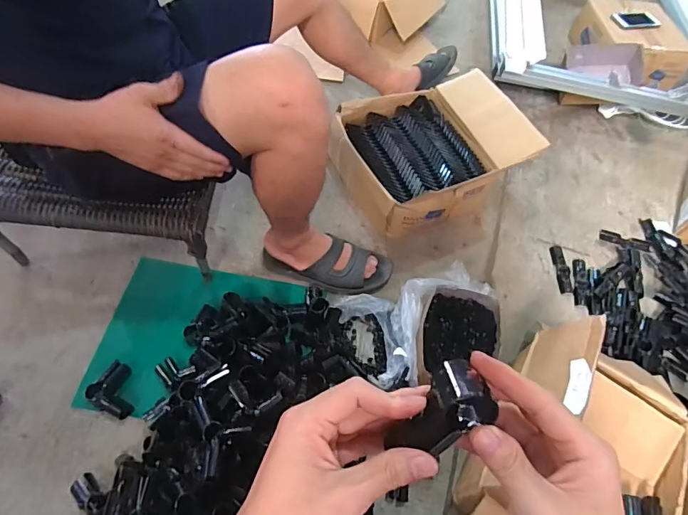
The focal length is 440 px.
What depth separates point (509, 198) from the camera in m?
1.16

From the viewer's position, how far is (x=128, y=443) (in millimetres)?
759

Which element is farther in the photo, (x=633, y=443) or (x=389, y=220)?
(x=389, y=220)

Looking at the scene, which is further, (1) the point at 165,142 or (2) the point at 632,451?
(2) the point at 632,451

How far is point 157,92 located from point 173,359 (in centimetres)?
49.3

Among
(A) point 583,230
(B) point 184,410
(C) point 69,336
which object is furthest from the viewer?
(A) point 583,230

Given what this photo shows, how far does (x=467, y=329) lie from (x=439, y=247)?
23.6 cm

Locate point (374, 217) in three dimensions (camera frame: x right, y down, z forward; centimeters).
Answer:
(7.2, -9.3, 102.3)

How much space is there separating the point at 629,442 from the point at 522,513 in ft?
2.10

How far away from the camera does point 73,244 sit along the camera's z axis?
0.94 m

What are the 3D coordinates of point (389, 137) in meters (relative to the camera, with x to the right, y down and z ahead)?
(0.115, -0.299, 1.103)

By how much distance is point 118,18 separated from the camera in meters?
0.66

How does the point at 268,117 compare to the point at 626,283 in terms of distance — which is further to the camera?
the point at 626,283

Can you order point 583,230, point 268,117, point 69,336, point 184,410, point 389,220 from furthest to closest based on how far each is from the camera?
point 583,230 → point 389,220 → point 69,336 → point 184,410 → point 268,117

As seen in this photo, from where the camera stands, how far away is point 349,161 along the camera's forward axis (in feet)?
3.44

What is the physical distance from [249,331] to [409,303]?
1.028 ft

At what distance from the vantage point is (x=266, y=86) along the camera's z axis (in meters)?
0.53

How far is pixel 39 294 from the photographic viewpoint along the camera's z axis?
2.892ft

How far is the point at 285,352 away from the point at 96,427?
345 mm

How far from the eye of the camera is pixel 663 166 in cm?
129.1

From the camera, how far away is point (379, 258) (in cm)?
98.7

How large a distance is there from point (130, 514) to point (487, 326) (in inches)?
26.90

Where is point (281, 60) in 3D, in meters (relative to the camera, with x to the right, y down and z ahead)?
(-0.073, -0.231, 0.517)
